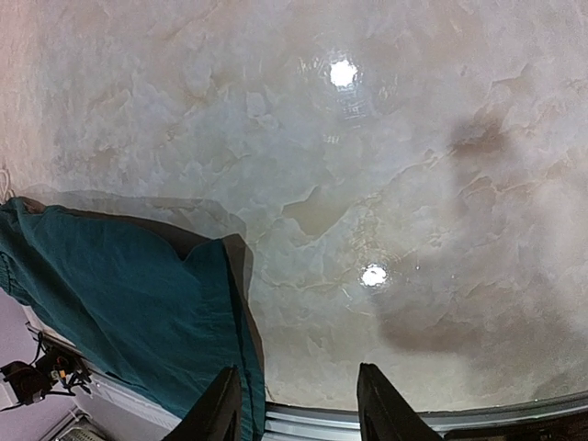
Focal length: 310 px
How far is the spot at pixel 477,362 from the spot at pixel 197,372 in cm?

I'd say 23.8 centimeters.

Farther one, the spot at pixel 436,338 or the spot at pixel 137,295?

It would be the spot at pixel 137,295.

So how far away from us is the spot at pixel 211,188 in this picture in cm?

Its depth is about 22.0 centimeters.

